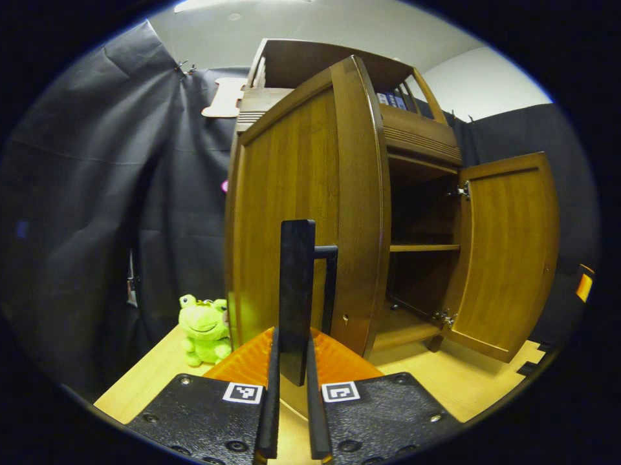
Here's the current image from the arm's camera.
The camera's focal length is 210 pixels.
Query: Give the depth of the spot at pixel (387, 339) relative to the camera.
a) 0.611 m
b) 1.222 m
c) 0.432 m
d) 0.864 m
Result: c
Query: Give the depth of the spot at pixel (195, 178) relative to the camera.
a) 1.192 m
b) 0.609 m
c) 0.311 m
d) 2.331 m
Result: b
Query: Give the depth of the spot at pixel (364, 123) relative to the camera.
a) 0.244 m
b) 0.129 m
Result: b
